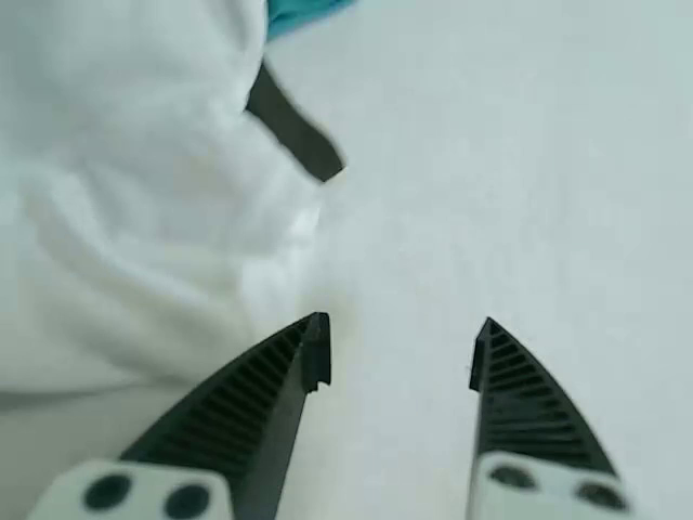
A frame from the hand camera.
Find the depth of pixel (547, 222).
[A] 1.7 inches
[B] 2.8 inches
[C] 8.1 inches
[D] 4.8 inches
C

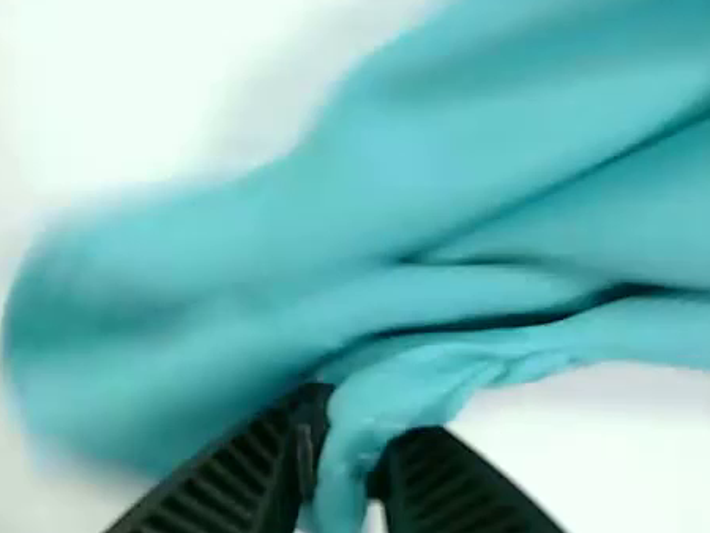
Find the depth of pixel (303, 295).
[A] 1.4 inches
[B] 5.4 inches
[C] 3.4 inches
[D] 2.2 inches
B

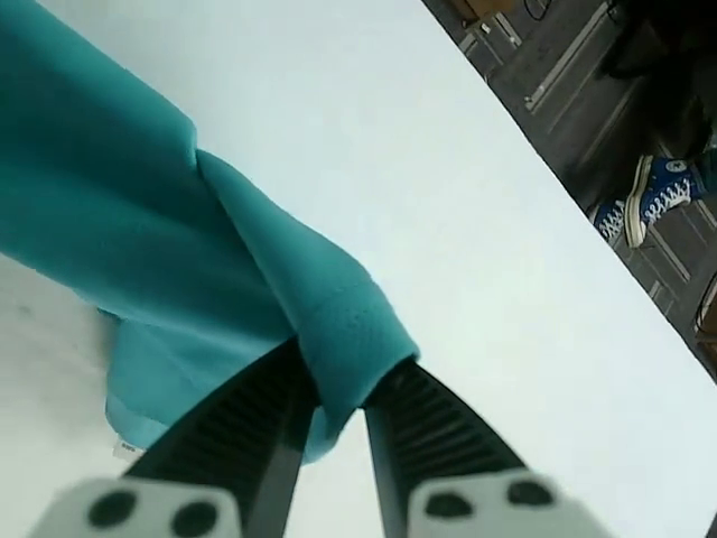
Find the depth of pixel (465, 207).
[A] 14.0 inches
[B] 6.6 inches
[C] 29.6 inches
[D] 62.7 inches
A

